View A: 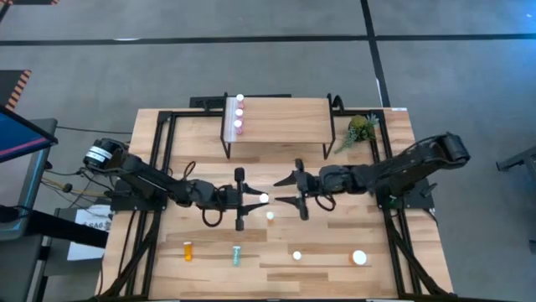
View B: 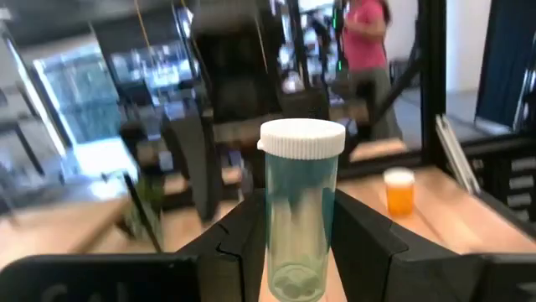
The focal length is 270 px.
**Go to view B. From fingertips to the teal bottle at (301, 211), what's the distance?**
About 0.025 meters

